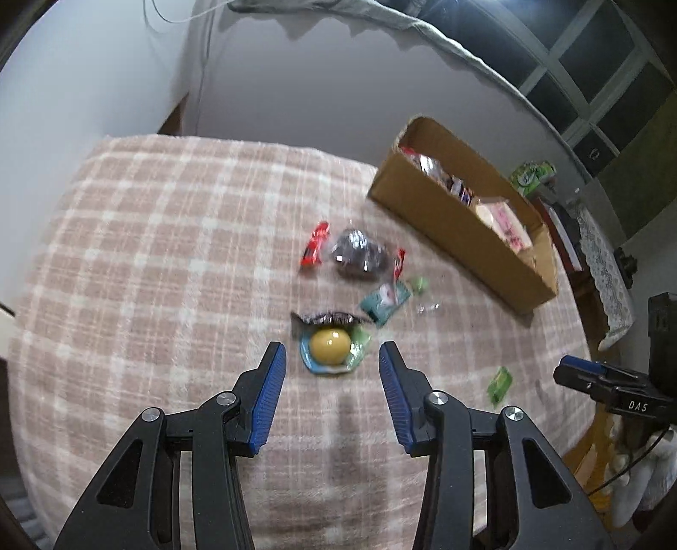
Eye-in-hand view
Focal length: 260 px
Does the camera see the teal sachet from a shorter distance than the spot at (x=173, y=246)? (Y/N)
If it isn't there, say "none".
N
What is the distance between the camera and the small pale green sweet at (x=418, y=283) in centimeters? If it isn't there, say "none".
23.7cm
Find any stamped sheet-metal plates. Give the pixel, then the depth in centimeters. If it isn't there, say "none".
none
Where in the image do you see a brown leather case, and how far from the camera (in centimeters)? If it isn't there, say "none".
none
